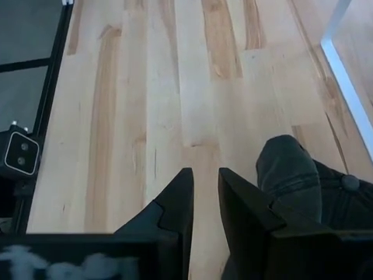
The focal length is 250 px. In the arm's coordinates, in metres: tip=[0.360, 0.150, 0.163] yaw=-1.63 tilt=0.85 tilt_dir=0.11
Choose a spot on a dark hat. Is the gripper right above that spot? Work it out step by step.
Dark hat: at (294, 175)
Spot straight below the gripper: (229, 231)
Offset right in the picture ≈ 0.062 m
Offset up in the picture ≈ 0.040 m
Picture right, in the arm's axes = (cos(yaw), sin(yaw)) = (cos(-1.63), sin(-1.63)) = (-0.059, -0.998)
Picture up, in the arm's axes = (-sin(yaw), cos(yaw)) = (0.998, -0.059)
Move = offset right × picture right + offset up × picture up = 0.062 × (-0.059, -0.998) + 0.040 × (0.998, -0.059) = (0.036, -0.064) m
Target = tip + move = (0.360, 0.150) + (0.036, -0.064) = (0.396, 0.086) m
Distance to move = √(0.036² + (-0.064)²) = 0.073 m
Lined up (within 0.02 m)? 0.073 ≥ 0.02, so no
